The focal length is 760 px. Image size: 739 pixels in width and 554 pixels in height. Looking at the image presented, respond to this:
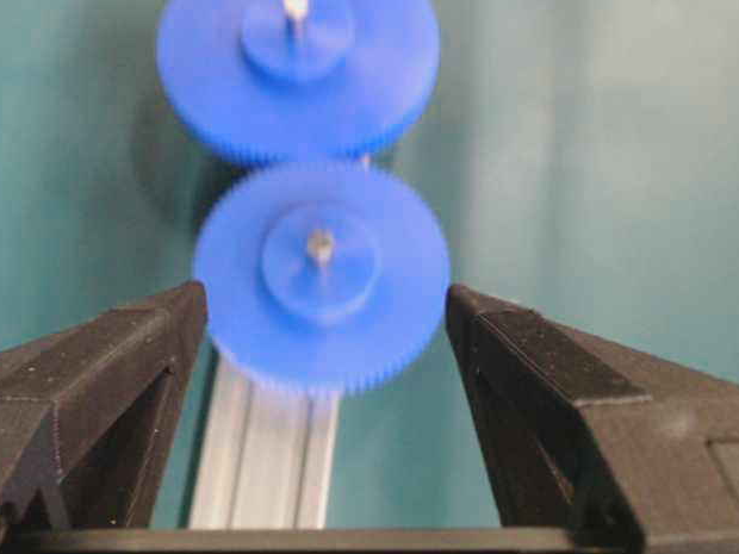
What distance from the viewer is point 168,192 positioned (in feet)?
1.441

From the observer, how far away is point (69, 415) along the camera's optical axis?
3.63 inches

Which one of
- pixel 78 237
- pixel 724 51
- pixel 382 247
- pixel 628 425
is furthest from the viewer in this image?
pixel 724 51

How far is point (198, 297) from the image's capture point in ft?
0.511

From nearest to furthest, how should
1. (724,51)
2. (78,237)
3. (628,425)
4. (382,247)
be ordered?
(628,425) → (382,247) → (78,237) → (724,51)

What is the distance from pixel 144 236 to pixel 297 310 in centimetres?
13.1

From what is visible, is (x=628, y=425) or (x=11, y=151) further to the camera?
(x=11, y=151)

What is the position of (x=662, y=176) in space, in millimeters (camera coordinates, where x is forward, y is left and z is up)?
(451, -173, 59)

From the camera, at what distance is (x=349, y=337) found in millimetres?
350

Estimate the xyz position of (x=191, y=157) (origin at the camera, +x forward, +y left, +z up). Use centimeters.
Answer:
(44.8, 10.6, 7.1)

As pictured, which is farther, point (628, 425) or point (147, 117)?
point (147, 117)

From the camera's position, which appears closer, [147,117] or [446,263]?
[446,263]

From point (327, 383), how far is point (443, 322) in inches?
3.66

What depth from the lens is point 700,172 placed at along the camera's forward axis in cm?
45.4

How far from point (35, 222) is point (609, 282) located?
32.5cm

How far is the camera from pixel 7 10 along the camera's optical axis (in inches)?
19.06

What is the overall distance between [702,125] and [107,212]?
36.1 centimetres

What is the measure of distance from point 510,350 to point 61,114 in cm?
40.8

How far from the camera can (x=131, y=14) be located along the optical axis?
1.599 feet

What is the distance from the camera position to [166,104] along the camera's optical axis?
46.2cm

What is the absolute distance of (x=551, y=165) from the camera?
0.453 metres

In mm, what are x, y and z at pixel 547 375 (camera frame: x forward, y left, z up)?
(111, -26, -14)

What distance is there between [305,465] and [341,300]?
0.277ft
